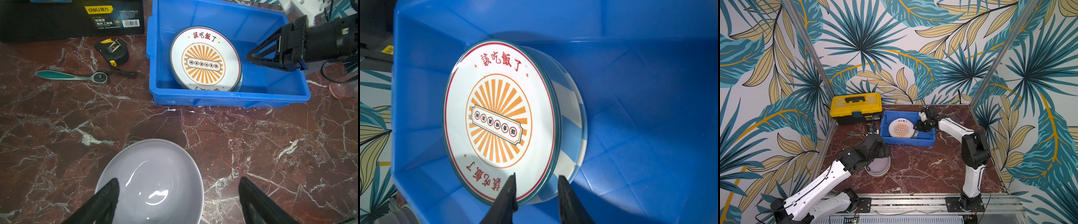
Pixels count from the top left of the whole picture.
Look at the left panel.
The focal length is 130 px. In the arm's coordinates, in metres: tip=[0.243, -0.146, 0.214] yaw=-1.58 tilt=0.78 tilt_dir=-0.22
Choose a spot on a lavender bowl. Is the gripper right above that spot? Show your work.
Lavender bowl: at (154, 178)
Spot straight below the gripper: (159, 162)
Offset right in the picture ~ -0.011 m
Offset up in the picture ~ -0.024 m
Picture right, in the arm's axes = (cos(yaw), sin(yaw)) = (cos(-1.58), sin(-1.58)) = (-0.009, -1.000)
Picture up, in the arm's axes = (-sin(yaw), cos(yaw)) = (1.000, -0.009)
Move = offset right * picture right + offset up * picture up = -0.011 * (-0.009, -1.000) + (-0.024) * (1.000, -0.009) = (-0.024, 0.011) m
New position = tip + move = (0.243, -0.146) + (-0.024, 0.011) = (0.219, -0.135) m
Distance to move = sqrt((-0.024)**2 + 0.011**2) = 0.026 m
Lined up (within 0.02 m)? 0.026 >= 0.02, so no
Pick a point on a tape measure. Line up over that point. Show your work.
Tape measure: at (113, 51)
Spot straight below the gripper: (159, 162)
Offset right in the picture ~ -0.121 m
Offset up in the picture ~ 0.241 m
Picture right, in the arm's axes = (cos(yaw), sin(yaw)) = (cos(-1.58), sin(-1.58)) = (-0.009, -1.000)
Picture up, in the arm's axes = (-sin(yaw), cos(yaw)) = (1.000, -0.009)
Move = offset right * picture right + offset up * picture up = -0.121 * (-0.009, -1.000) + 0.241 * (1.000, -0.009) = (0.242, 0.119) m
New position = tip + move = (0.243, -0.146) + (0.242, 0.119) = (0.485, -0.027) m
Distance to move = sqrt(0.242**2 + 0.119**2) = 0.270 m
Lined up before the move (within 0.02 m)? 0.270 >= 0.02, so no
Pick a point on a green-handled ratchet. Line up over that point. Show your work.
Green-handled ratchet: at (71, 76)
Spot straight below the gripper: (159, 162)
Offset right in the picture ~ -0.214 m
Offset up in the picture ~ 0.185 m
Picture right, in the arm's axes = (cos(yaw), sin(yaw)) = (cos(-1.58), sin(-1.58)) = (-0.009, -1.000)
Picture up, in the arm's axes = (-sin(yaw), cos(yaw)) = (1.000, -0.009)
Move = offset right * picture right + offset up * picture up = -0.214 * (-0.009, -1.000) + 0.185 * (1.000, -0.009) = (0.187, 0.212) m
New position = tip + move = (0.243, -0.146) + (0.187, 0.212) = (0.430, 0.066) m
Distance to move = sqrt(0.187**2 + 0.212**2) = 0.283 m
Lined up before the move (within 0.02 m)? 0.283 >= 0.02, so no
